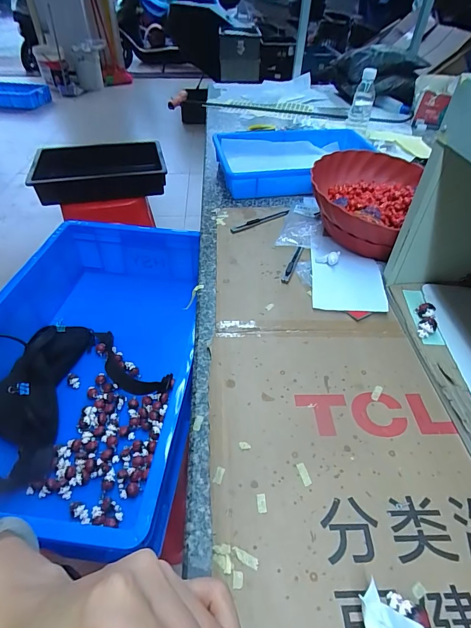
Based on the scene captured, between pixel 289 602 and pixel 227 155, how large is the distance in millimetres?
901

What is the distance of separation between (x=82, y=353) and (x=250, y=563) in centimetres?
58.4

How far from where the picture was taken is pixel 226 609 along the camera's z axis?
0.179 metres

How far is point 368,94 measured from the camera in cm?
98.0

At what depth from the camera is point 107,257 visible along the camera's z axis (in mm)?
945

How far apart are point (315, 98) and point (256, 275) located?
1.240 meters

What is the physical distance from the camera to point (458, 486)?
0.339m

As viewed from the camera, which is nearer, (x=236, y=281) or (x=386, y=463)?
(x=386, y=463)

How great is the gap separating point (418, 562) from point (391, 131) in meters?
1.241

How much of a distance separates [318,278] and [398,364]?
0.175 metres

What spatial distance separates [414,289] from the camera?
0.522 m

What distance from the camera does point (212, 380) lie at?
42.1 centimetres

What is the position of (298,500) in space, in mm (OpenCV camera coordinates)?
(58, 171, 324)

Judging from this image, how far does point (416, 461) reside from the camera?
0.356 metres

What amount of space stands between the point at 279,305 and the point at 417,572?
0.327 m

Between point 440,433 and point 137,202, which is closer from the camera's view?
point 440,433

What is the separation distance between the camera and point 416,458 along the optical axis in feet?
1.171

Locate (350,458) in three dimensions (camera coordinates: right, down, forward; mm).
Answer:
(115, 145, 354)

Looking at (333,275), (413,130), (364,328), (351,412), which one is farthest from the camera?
(413,130)

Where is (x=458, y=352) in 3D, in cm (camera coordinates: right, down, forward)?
(27.8, 4.8, 44.0)

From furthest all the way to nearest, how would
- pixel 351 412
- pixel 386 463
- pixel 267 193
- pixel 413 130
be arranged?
pixel 413 130
pixel 267 193
pixel 351 412
pixel 386 463

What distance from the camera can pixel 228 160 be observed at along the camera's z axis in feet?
3.022

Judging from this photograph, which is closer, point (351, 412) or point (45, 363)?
point (351, 412)
